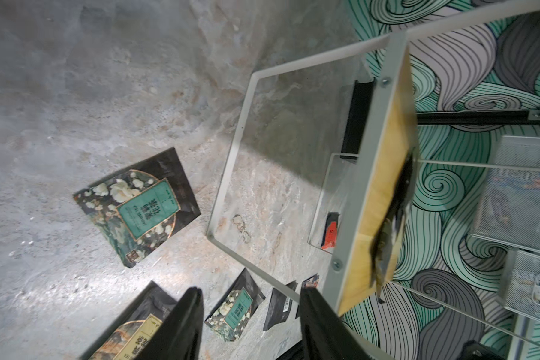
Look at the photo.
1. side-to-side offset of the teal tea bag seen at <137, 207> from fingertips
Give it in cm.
10.6 cm to the left
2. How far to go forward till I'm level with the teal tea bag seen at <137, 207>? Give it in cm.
9.4 cm
